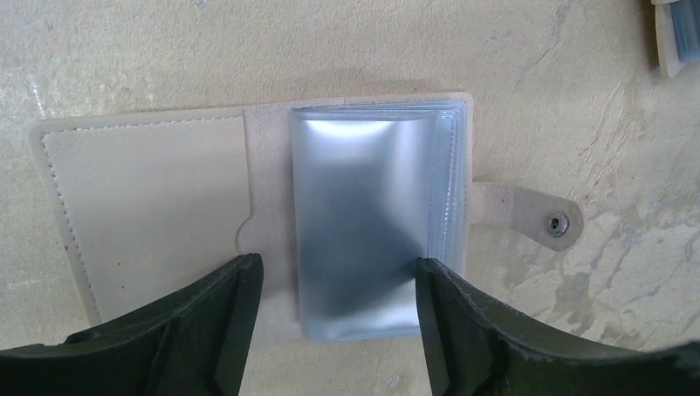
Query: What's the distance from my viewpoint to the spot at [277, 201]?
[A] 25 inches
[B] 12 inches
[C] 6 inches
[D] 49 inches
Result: C
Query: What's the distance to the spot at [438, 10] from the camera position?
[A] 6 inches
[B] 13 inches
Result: A
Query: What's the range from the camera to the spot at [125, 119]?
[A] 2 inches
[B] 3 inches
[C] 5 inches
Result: C
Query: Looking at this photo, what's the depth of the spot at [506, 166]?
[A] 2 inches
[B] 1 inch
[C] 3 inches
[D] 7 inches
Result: D
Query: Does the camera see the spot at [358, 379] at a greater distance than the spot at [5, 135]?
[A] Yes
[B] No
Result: A
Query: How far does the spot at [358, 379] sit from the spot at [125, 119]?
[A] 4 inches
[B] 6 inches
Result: B
